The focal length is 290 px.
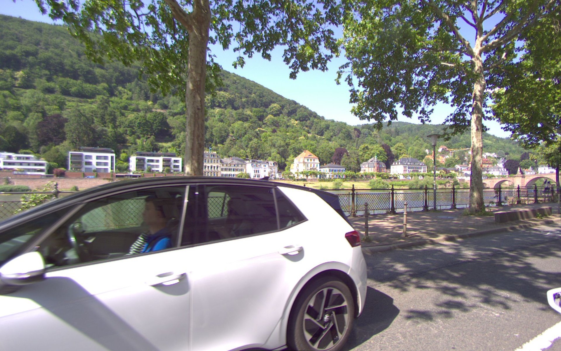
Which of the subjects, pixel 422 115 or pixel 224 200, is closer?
pixel 224 200

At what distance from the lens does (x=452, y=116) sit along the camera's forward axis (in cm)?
1784

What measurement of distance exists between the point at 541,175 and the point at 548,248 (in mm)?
32785

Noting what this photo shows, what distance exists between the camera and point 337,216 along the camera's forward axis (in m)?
2.78

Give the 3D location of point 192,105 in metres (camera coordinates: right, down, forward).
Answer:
(-2.12, -1.61, 6.72)

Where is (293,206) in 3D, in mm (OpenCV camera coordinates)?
(124, 303, 3201)

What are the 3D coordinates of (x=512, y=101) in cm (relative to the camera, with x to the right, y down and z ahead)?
(1203, -383, 1504)

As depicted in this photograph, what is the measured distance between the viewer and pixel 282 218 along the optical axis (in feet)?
11.4

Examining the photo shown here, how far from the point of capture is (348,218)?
2.80 m

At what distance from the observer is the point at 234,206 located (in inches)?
90.0

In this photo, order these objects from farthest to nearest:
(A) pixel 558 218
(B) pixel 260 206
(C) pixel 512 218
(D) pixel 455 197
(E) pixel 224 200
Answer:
1. (D) pixel 455 197
2. (A) pixel 558 218
3. (C) pixel 512 218
4. (B) pixel 260 206
5. (E) pixel 224 200

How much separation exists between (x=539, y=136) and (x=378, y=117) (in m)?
21.7

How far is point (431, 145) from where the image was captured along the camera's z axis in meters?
14.3

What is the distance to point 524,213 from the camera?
445 inches

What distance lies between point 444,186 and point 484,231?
24.8 feet

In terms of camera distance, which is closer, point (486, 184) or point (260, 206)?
point (260, 206)

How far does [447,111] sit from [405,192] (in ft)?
23.7

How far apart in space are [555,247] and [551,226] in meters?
3.86

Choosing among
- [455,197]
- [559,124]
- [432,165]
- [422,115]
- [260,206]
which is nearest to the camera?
[260,206]

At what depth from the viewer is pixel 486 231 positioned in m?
8.56

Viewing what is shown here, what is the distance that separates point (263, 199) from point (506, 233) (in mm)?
8206

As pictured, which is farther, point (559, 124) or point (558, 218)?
point (559, 124)

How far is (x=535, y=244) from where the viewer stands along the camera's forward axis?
6.75m
